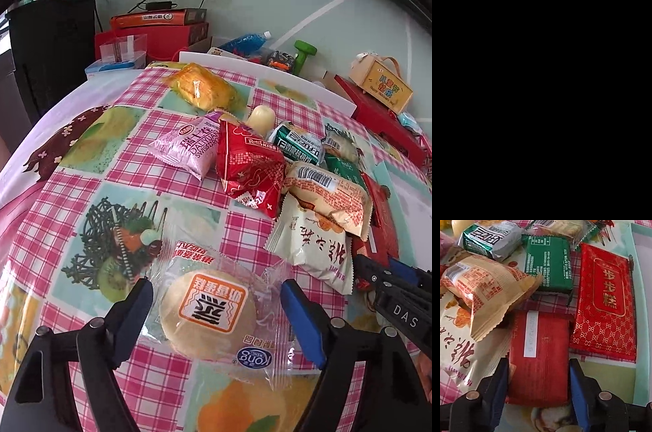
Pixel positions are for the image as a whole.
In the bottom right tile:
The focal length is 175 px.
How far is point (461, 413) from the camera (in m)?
0.063
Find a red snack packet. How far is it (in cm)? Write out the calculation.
Position in the image: (539, 358)
Endpoints: (508, 356), (568, 361)
Size in pixels = √((568 - 508)² + (361 - 356)²) = 60 px
Real size ≈ 4.0 cm
Depth = focal length × real size / size in pixels = 175 × 4.0 / 60 = 11.7 cm
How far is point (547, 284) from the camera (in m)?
0.138
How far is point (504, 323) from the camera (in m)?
0.132
